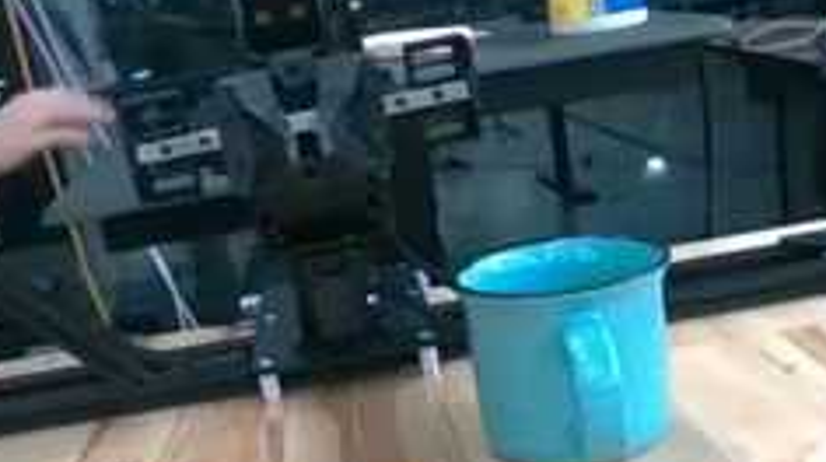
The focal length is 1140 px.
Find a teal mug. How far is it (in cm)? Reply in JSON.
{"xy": [558, 295], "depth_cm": 53.6}
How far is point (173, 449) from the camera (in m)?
0.703
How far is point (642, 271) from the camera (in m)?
0.553
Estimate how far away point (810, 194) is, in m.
2.736
